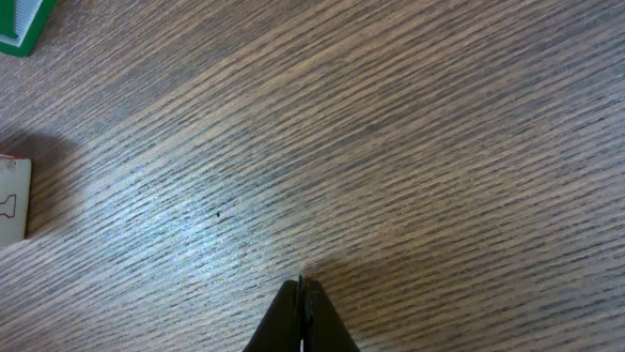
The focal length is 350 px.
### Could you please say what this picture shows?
It shows a mostly empty wood-grain surface with a pale block-like object and part of a green-edged item at the left, and dark gripper tips at the bottom.

### In this picture, how far from the camera is the spot at pixel (x=430, y=248) in cm?
around 10 cm

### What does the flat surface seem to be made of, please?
Wood or wood-effect laminate

### Distance from the spot at pixel (x=430, y=248) to the point located at (x=6, y=9) in cm?
around 16 cm

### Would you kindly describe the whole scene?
A brown surface with streaky wood grain fills most of the view, with a soft patch of light on it. At the left edge is part of a pale object with a reddish top edge and a dark outline drawn on its side, and a green-edged item is cut off in the upper left corner. The dark, pointed tips of a gripper reach in from the bottom edge.

### I want to know how far the point located at (x=6, y=9) is from the camera. I need it in cm.
around 12 cm

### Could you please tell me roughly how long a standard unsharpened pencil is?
A standard unsharpened pencil is about 19 centimetres long.

